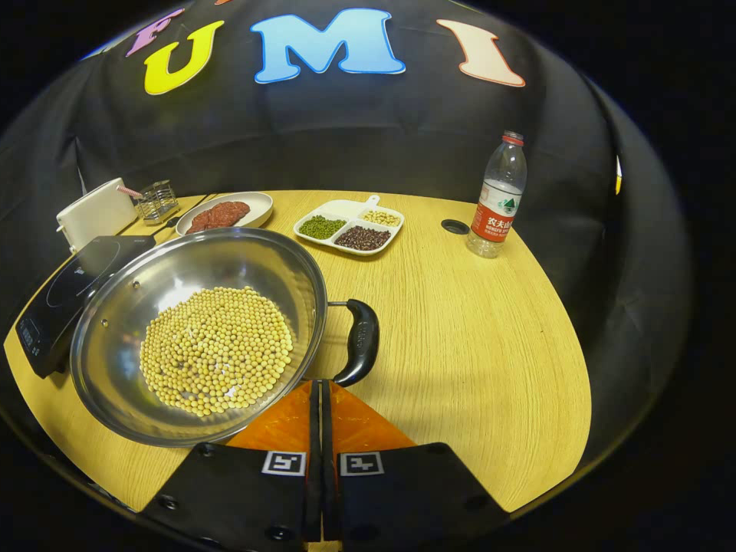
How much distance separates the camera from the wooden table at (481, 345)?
about 24.2 centimetres
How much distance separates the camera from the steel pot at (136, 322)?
about 18.6 centimetres
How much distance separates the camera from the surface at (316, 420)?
about 9.2 centimetres
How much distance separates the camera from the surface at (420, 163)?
about 52.2 centimetres
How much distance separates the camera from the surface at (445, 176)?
about 53.6 centimetres
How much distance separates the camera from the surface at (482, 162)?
about 49.5 centimetres
